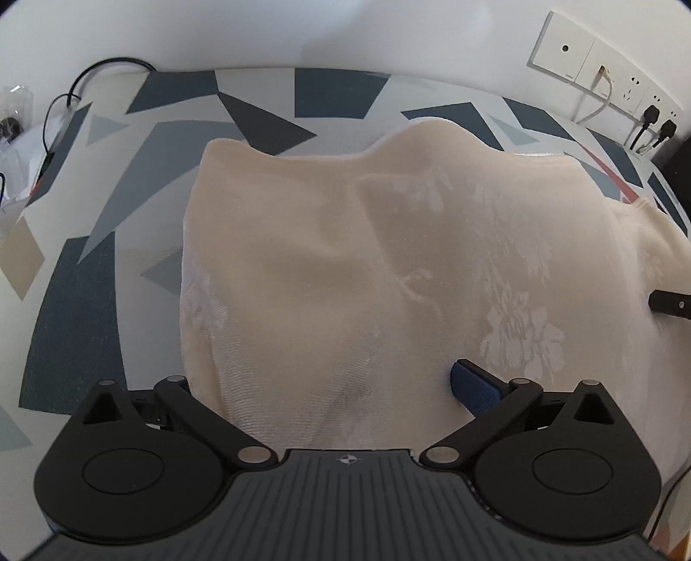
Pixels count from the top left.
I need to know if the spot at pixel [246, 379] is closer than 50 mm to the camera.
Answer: nope
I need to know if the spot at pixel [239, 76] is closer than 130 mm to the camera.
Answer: nope
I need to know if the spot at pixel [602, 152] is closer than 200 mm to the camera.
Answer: nope
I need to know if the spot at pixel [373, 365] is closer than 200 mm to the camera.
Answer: yep
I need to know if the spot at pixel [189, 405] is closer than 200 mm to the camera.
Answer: yep
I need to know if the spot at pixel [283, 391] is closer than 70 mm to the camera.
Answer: nope
